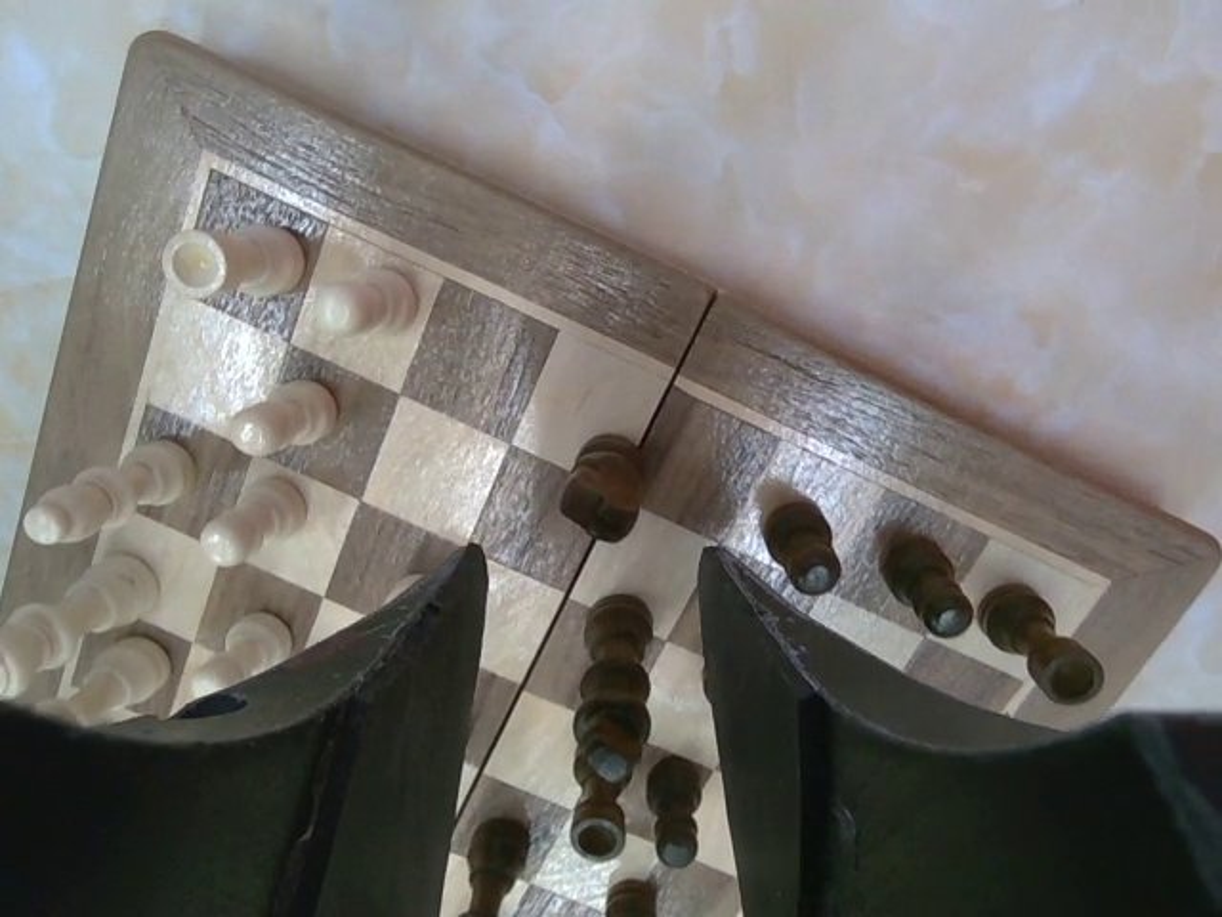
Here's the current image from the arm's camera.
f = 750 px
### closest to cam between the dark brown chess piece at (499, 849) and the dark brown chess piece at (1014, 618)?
The dark brown chess piece at (1014, 618).

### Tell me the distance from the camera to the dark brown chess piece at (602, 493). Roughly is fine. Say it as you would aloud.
Fifteen centimetres.

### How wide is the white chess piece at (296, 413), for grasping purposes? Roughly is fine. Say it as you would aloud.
One centimetre.

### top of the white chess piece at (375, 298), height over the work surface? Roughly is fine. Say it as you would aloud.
Five centimetres.

